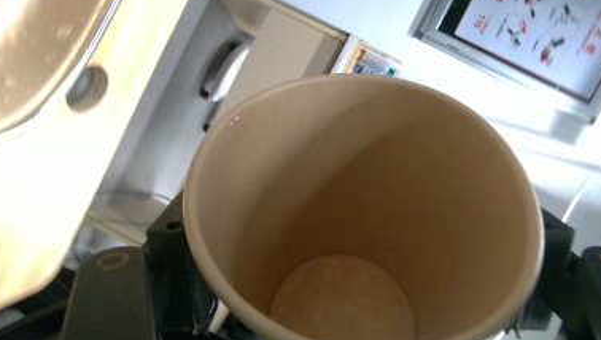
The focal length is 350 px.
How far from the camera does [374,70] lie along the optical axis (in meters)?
1.54

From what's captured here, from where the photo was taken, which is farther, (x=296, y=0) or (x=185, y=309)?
(x=296, y=0)

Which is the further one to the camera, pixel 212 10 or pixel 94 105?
pixel 212 10

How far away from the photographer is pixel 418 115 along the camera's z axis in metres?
0.09

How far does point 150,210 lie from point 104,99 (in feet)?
5.38

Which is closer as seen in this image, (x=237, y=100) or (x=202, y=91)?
(x=237, y=100)

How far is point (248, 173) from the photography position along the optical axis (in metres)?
0.09

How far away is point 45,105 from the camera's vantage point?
0.14 metres

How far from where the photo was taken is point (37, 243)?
0.38 metres

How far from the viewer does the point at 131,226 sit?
5.013 ft

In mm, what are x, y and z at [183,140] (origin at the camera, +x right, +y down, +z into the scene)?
(-691, -176, 2074)

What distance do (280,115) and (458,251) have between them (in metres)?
0.06

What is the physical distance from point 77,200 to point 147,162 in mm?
1490

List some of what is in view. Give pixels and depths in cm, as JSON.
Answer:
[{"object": "framed poster", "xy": [557, 30], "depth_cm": 135.3}]

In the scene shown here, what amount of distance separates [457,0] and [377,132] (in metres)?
1.56

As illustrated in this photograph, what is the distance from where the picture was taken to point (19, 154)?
0.30 meters

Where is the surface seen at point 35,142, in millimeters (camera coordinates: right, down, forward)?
(-232, -25, 309)

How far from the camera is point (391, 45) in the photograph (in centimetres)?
141.4
